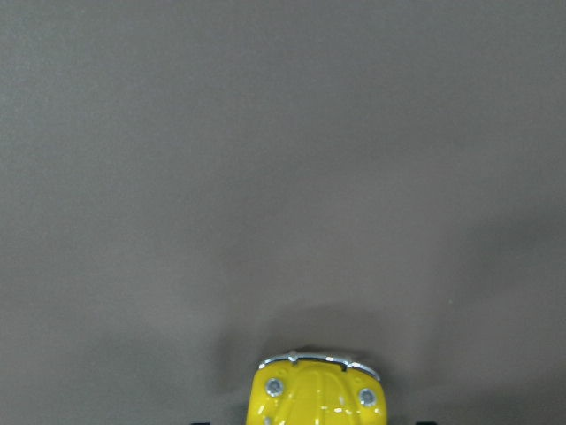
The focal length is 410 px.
Is the gap between the camera and the spot at <323, 272> smaller than 0.28 m? Yes
Is the gap between the camera and the spot at <217, 221> smaller than 0.25 m? Yes
Is the gap between the camera and the spot at <292, 303> smaller than 0.3 m? Yes
Is the gap between the camera and the spot at <272, 166> smaller than 0.09 m? No
